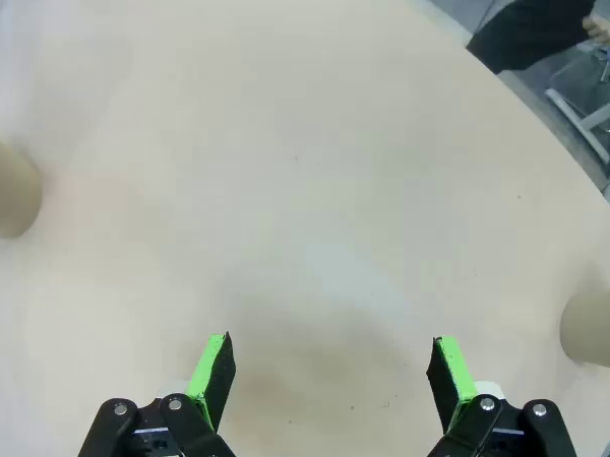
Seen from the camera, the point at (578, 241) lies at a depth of 11.3 in.
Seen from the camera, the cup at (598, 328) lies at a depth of 8.9 in.
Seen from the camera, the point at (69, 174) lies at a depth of 9.9 in.
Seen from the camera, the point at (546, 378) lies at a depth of 10.3 in.
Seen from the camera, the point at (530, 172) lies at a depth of 11.5 in.
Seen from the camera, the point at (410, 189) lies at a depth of 10.8 in.
